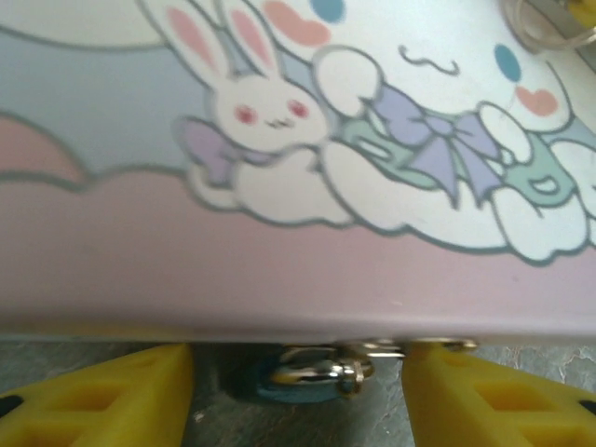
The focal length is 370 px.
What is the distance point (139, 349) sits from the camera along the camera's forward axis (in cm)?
9.3

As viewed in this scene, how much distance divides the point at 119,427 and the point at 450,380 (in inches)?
2.33

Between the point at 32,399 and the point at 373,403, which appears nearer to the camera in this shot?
the point at 32,399

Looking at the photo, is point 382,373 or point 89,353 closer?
point 89,353

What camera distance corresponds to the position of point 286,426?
3.89 inches

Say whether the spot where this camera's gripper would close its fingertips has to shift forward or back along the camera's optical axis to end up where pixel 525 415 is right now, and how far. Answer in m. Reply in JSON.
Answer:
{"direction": "back", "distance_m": 0.035}

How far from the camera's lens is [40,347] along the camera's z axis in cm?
8.7

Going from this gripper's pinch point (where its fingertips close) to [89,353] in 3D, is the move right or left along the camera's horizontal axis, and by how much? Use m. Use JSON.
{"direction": "left", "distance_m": 0.052}

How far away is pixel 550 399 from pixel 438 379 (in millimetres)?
19

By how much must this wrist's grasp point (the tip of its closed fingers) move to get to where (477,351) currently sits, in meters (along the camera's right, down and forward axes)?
(0.063, 0.010, 0.034)

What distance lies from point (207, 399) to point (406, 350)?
0.173 feet

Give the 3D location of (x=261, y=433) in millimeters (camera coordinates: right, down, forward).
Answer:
(-9, 55, 96)

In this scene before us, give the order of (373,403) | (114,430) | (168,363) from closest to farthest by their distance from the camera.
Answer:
(114,430) < (168,363) < (373,403)

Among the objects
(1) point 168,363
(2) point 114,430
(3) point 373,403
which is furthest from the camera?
(3) point 373,403

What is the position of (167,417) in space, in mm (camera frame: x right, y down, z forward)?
(-27, 41, 77)

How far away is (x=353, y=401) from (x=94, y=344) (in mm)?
73

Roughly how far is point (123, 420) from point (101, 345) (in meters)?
0.04

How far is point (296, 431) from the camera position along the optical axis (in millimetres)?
99

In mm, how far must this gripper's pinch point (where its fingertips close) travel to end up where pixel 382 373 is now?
35

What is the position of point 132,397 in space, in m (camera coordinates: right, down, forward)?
(-0.029, 0.031, 0.065)

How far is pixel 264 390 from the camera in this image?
0.07 metres

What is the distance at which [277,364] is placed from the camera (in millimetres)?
73

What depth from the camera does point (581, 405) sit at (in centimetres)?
6.2

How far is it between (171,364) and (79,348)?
0.03 meters

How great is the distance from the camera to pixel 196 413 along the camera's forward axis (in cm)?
9.3

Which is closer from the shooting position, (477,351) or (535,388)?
(535,388)

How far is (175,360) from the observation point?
8.1 centimetres
